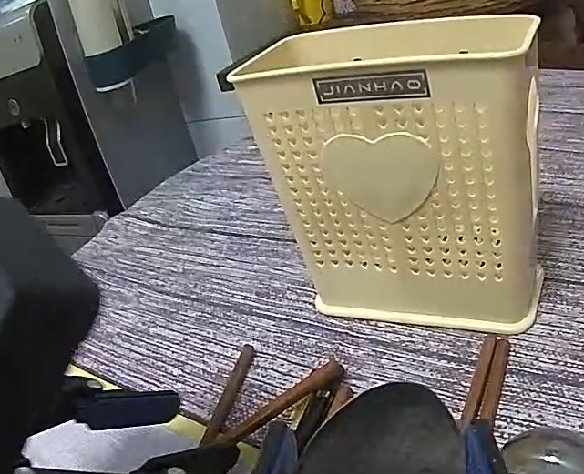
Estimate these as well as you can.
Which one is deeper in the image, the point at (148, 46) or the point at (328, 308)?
The point at (148, 46).
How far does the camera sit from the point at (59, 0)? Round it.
Roughly 83cm.
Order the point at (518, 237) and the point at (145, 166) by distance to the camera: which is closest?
The point at (518, 237).
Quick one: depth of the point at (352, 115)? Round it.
Roughly 24cm.
